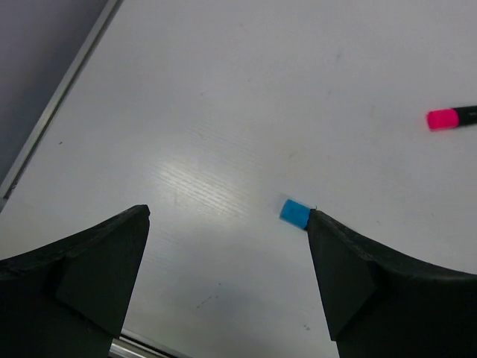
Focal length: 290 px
Operator: Identify whether the blue highlighter is left or right of the gripper in the image.
Robot: right
Operator: Suppose you drive the end effector forward by 0.3m. Would you still come up short of the blue highlighter? True or false?
Robot: false
